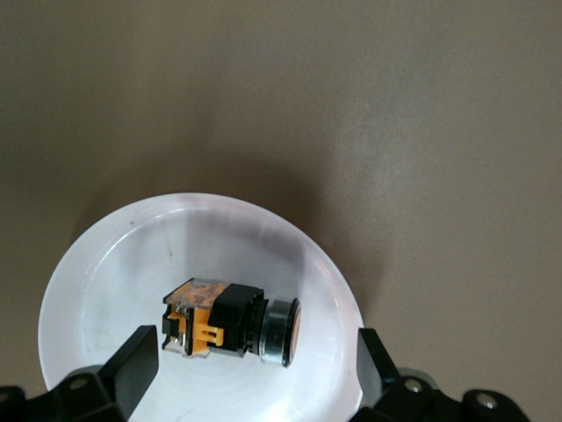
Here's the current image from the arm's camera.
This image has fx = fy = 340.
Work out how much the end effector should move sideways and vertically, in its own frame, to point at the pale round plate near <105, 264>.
left 0.094 m, up 0.025 m

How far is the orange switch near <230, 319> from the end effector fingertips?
roughly 0.017 m

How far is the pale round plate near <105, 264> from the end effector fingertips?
roughly 0.105 m

